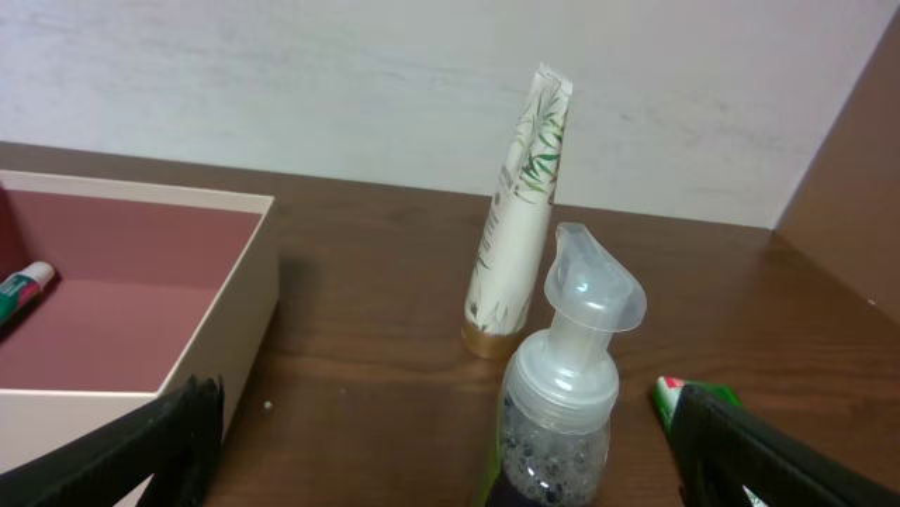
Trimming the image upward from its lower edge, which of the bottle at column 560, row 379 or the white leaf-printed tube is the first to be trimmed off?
The bottle.

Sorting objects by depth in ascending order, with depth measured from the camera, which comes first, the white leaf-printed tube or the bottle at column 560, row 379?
The bottle.

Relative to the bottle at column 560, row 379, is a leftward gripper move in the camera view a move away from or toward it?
Away from.

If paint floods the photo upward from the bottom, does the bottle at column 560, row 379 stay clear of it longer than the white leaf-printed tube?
No.

